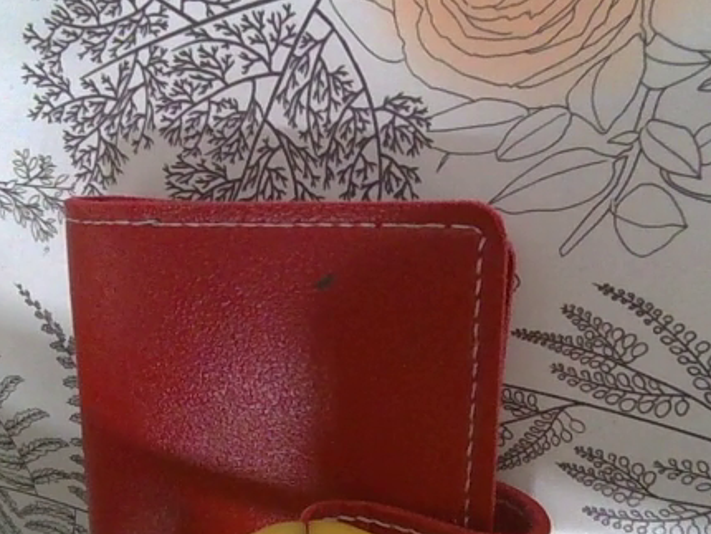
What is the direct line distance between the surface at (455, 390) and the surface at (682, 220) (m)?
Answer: Around 0.038 metres.
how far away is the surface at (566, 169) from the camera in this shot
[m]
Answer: Around 0.095 metres.
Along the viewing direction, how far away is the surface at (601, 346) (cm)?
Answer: About 9.7 centimetres from the camera.
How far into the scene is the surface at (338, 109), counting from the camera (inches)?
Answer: Around 4.1 inches.
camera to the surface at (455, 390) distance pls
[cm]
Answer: It's roughly 8.8 centimetres from the lens.
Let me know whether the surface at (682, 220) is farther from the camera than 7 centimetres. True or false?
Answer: True.
